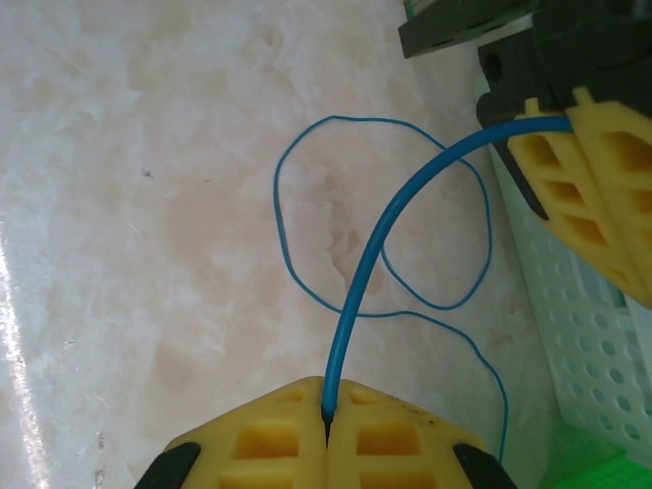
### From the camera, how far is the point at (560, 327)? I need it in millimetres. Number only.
235

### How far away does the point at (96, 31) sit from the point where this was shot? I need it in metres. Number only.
0.215

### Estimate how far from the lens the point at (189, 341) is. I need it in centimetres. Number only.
20.8

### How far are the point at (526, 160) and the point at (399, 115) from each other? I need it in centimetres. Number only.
17.2

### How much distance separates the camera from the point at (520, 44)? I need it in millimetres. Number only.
81

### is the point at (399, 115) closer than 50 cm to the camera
Yes

